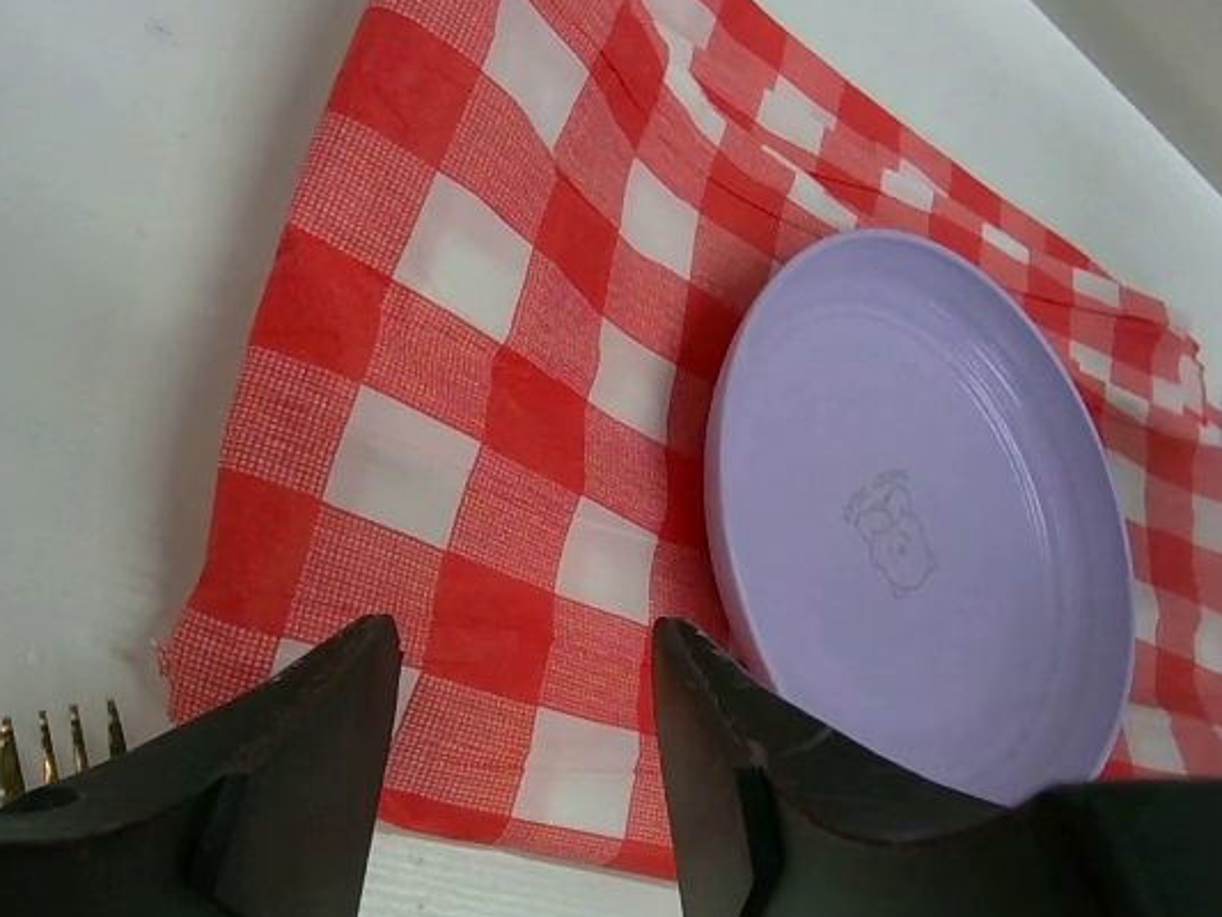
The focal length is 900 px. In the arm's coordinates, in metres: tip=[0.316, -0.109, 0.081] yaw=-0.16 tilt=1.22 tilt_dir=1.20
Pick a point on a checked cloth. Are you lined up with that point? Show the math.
Checked cloth: at (475, 434)
Going straight down, the gripper lands at: (421, 673)
Error right in the picture ≈ 0.008 m
Error up in the picture ≈ 0.055 m
Picture right, in the arm's axes = (cos(yaw), sin(yaw)) = (cos(-0.16), sin(-0.16)) = (0.987, -0.159)
Picture up, in the arm's axes = (-sin(yaw), cos(yaw)) = (0.159, 0.987)
Move = error right × picture right + error up × picture up = 0.008 × (0.987, -0.159) + 0.055 × (0.159, 0.987) = (0.017, 0.053) m
New position = tip + move = (0.316, -0.109) + (0.017, 0.053) = (0.333, -0.056) m
Length of the move = √(0.017² + 0.053²) = 0.056 m
Lined up (within 0.02 m)? 0.056 ≥ 0.02, so no
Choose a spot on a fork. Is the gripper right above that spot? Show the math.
Fork: at (49, 755)
Going straight down, the gripper lands at: (421, 673)
Error right in the picture ≈ -0.069 m
Error up in the picture ≈ -0.018 m
Picture right, in the arm's axes = (cos(yaw), sin(yaw)) = (cos(-0.16), sin(-0.16)) = (0.987, -0.159)
Picture up, in the arm's axes = (-sin(yaw), cos(yaw)) = (0.159, 0.987)
Move = error right × picture right + error up × picture up = -0.069 × (0.987, -0.159) + (-0.018) × (0.159, 0.987) = (-0.071, -0.007) m
New position = tip + move = (0.316, -0.109) + (-0.071, -0.007) = (0.245, -0.116) m
Length of the move = √((-0.071)² + (-0.007)²) = 0.071 m
Lined up (within 0.02 m)? 0.071 ≥ 0.02, so no
